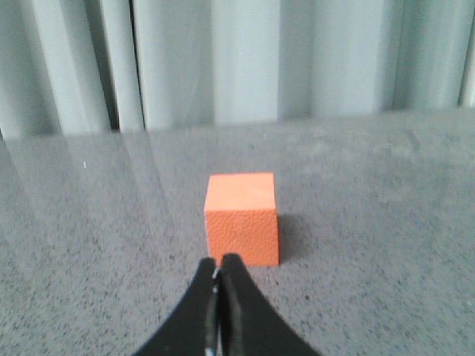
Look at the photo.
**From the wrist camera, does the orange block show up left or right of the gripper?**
right

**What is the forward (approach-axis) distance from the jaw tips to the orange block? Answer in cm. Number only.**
18.1

